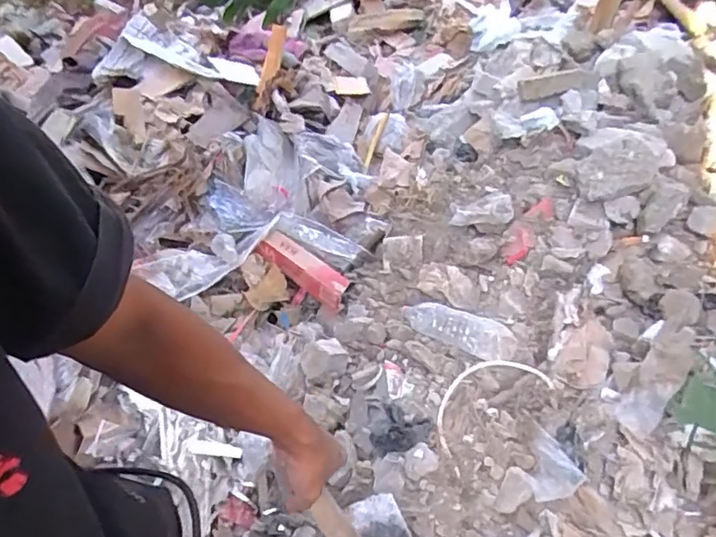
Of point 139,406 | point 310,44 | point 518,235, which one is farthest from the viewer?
point 310,44

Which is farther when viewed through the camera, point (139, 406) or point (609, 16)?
point (609, 16)

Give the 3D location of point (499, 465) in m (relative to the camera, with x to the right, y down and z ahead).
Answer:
(0.304, 0.424, 1.203)

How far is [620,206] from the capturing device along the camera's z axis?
1.619 meters

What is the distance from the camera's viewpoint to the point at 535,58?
2.192m

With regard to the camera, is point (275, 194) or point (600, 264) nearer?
point (600, 264)

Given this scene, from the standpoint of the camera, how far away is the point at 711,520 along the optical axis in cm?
107.3

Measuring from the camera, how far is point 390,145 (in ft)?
6.760

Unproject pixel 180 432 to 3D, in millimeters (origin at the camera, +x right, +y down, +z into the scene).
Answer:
(-399, 368, 1253)

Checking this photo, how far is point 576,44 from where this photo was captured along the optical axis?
2.107 metres

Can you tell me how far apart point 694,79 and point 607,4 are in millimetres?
545

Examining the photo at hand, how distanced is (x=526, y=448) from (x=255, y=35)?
1.937 meters

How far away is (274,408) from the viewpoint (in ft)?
1.675

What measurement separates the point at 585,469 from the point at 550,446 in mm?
82

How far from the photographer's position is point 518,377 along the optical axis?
51.21 inches

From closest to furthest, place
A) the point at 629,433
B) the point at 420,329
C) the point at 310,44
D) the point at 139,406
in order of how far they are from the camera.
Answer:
the point at 629,433 → the point at 139,406 → the point at 420,329 → the point at 310,44

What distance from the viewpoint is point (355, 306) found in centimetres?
152.3

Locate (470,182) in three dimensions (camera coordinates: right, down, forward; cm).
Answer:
(35.8, -27.3, 177.9)

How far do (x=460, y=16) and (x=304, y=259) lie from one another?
1.558 meters

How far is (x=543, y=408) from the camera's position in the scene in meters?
1.286

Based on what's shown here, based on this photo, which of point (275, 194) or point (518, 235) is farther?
point (275, 194)

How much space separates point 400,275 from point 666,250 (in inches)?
28.78

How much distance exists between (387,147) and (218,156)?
590 millimetres
